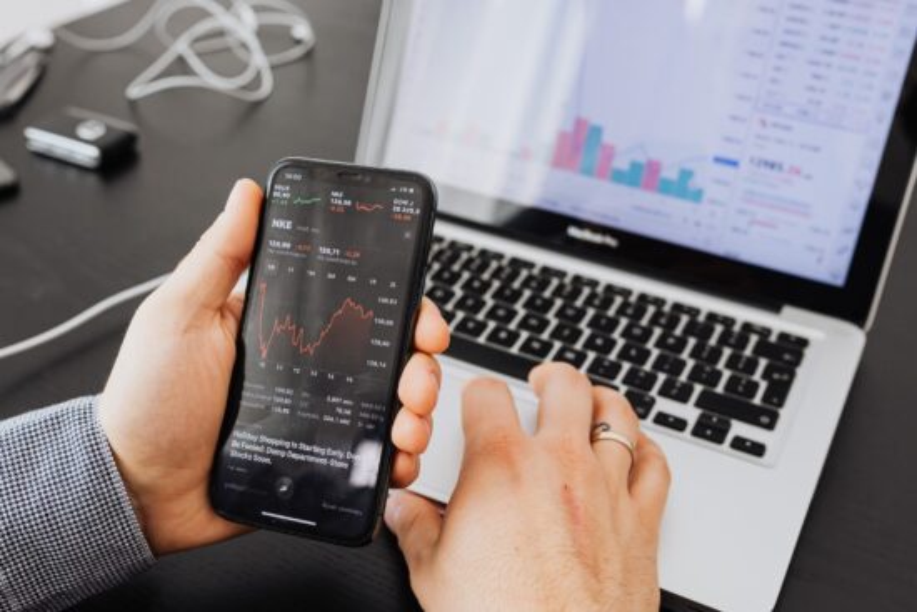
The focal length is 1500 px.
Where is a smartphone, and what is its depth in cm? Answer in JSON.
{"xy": [324, 349], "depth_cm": 63.9}
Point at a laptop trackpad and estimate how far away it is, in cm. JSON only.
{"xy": [450, 427], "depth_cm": 69.3}
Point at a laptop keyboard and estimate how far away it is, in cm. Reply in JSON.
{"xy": [617, 341], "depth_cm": 74.4}
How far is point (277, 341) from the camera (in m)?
0.643
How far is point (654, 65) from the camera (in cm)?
75.2
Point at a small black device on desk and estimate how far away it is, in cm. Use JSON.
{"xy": [82, 139], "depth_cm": 86.6}
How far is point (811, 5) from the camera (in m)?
0.721
